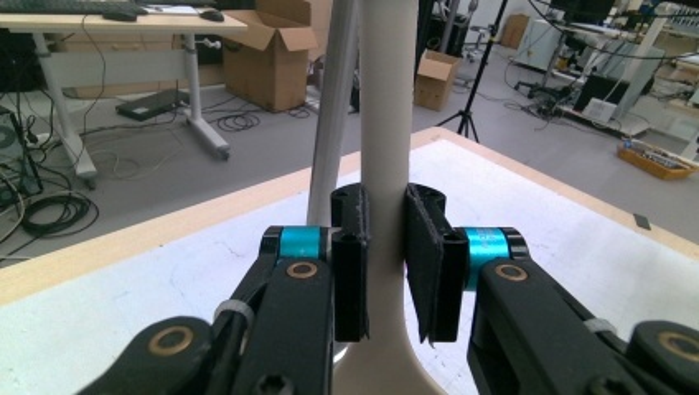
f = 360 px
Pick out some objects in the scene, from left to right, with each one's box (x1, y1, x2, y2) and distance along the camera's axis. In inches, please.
white desk: [0, 15, 246, 186]; 59.2 in
white desk: [0, 130, 699, 393]; 12.5 in
black computer mouse: [102, 12, 137, 21]; 49.2 in
cardboard box: [224, 0, 317, 112]; 87.0 in
grey metal pole: [307, 0, 358, 225]; 7.4 in
cardboard box: [414, 51, 460, 110]; 106.3 in
black tripod: [439, 0, 508, 143]; 71.9 in
grey metal pole: [440, 0, 460, 53]; 137.6 in
cardboard box: [500, 13, 529, 49]; 200.9 in
orange tray: [617, 145, 699, 179]; 101.9 in
cardboard box: [653, 26, 697, 58]; 122.6 in

